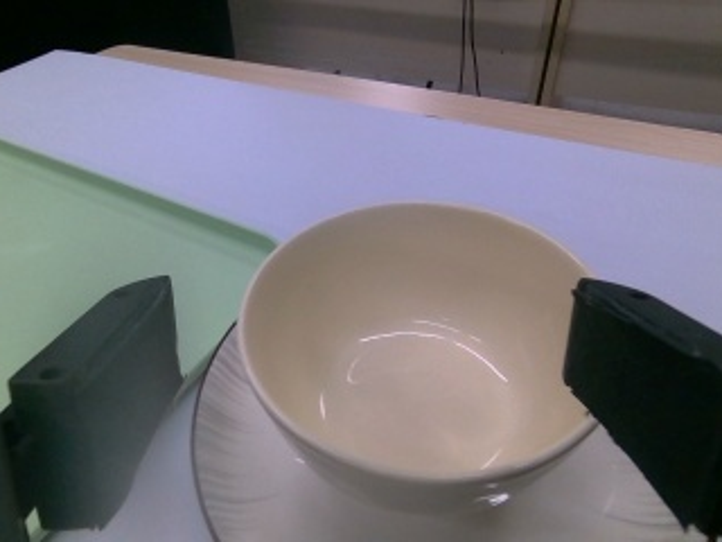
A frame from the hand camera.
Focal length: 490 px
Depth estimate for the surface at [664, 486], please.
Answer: About 0.079 meters.
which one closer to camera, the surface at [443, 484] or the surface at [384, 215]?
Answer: Should be the surface at [443, 484].
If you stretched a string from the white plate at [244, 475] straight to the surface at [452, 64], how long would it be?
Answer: I'd say 1.586 meters.
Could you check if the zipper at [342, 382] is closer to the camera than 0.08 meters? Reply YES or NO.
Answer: I can't spot any zipper.
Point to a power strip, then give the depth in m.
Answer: I can't spot any power strip.
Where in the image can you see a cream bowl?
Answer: [414, 339]
